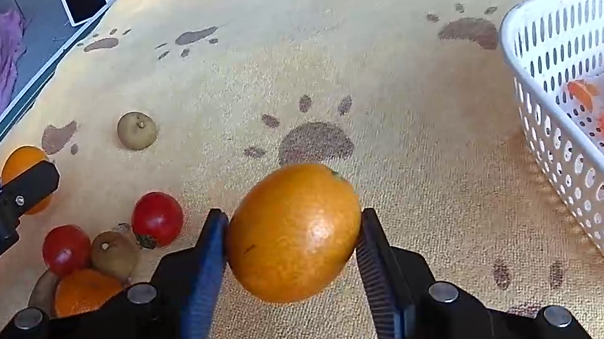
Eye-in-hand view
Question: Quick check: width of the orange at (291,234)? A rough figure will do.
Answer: Approximately 4 centimeters.

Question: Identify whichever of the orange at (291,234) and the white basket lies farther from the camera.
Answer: The white basket.

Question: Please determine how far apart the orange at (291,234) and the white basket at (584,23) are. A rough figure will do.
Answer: Approximately 19 centimeters.

